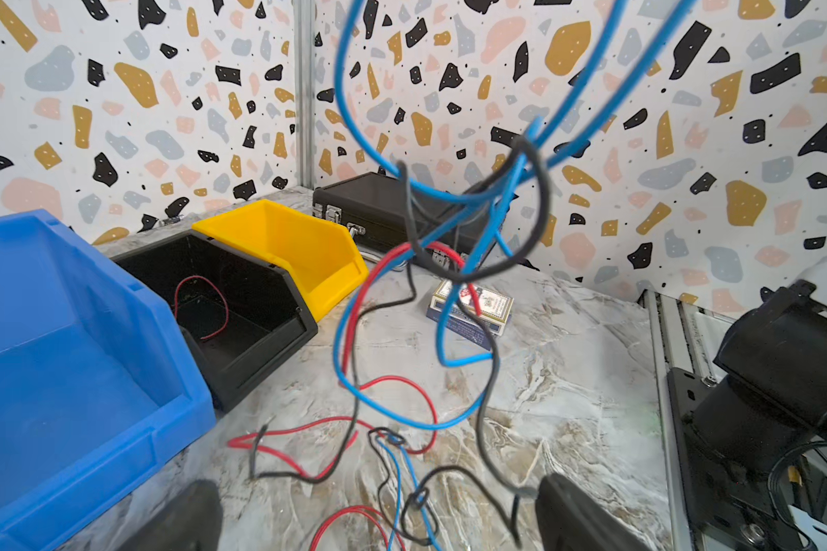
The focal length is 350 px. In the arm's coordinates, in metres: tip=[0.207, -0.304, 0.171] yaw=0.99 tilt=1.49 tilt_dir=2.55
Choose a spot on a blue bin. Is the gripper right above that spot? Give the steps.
Blue bin: at (49, 395)
Where the gripper would land: below the image
Offset right in the image ≈ -0.260 m
Offset up in the image ≈ 0.152 m
Image right, in the arm's axes = (cos(yaw), sin(yaw)) = (cos(0.99), sin(0.99)) = (0.549, 0.836)
Image up, in the arm's axes = (-sin(yaw), cos(yaw)) = (-0.836, 0.549)
Move = offset right · image right + offset up · image up = -0.260 · (0.549, 0.836) + 0.152 · (-0.836, 0.549) = (-0.270, -0.134) m
Goal = tip + move = (0.207, -0.304) + (-0.270, -0.134) = (-0.063, -0.438) m
Distance to move = √((-0.270)² + (-0.134)²) = 0.301 m
Lined up (within 0.02 m)? 0.301 ≥ 0.02, so no
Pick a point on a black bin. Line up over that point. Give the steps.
Black bin: at (231, 365)
Where the gripper would land: below the image
Offset right in the image ≈ -0.106 m
Offset up in the image ≈ 0.156 m
Image right, in the arm's axes = (cos(yaw), sin(yaw)) = (cos(0.99), sin(0.99)) = (0.549, 0.836)
Image up, in the arm's axes = (-sin(yaw), cos(yaw)) = (-0.836, 0.549)
Move = offset right · image right + offset up · image up = -0.106 · (0.549, 0.836) + 0.156 · (-0.836, 0.549) = (-0.189, -0.003) m
Goal = tip + move = (0.207, -0.304) + (-0.189, -0.003) = (0.018, -0.307) m
Distance to move = √((-0.189)² + (-0.003)²) = 0.189 m
Lined up before the move (within 0.02 m)? 0.189 ≥ 0.02, so no
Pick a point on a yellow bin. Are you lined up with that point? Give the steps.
Yellow bin: at (296, 241)
Where the gripper would land: below the image
Offset right in the image ≈ -0.098 m
Offset up in the image ≈ 0.381 m
Image right, in the arm's axes = (cos(yaw), sin(yaw)) = (cos(0.99), sin(0.99)) = (0.549, 0.836)
Image up, in the arm's axes = (-sin(yaw), cos(yaw)) = (-0.836, 0.549)
Move = offset right · image right + offset up · image up = -0.098 · (0.549, 0.836) + 0.381 · (-0.836, 0.549) = (-0.372, 0.127) m
Goal = tip + move = (0.207, -0.304) + (-0.372, 0.127) = (-0.165, -0.177) m
Distance to move = √((-0.372)² + 0.127²) = 0.393 m
Lined up (within 0.02 m)? 0.393 ≥ 0.02, so no
